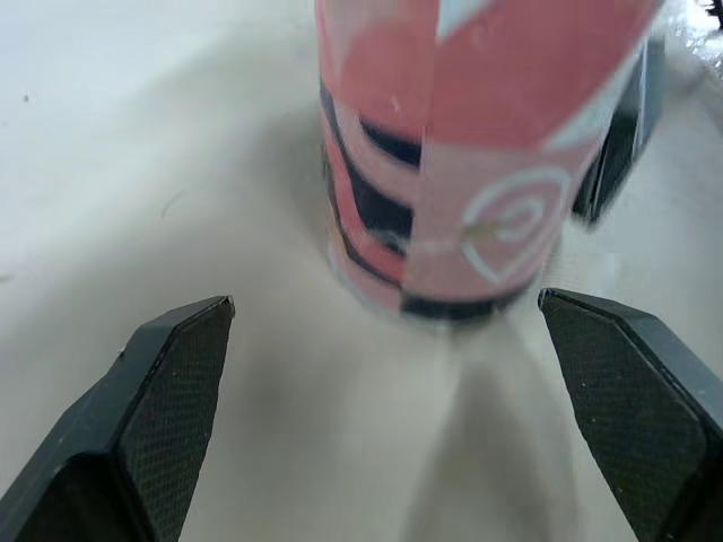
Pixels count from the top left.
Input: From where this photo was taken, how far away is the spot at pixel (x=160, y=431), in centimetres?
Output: The depth is 6.5 cm.
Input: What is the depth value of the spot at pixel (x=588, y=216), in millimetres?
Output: Roughly 109 mm from the viewpoint.
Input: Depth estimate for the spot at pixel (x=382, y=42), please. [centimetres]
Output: Somewhere near 6.5 cm.
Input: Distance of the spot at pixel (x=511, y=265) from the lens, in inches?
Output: Somewhere near 4.0 in.
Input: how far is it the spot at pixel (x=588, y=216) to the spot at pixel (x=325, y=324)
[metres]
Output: That's roughly 0.071 m.
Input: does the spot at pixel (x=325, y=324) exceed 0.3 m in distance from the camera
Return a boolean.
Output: False
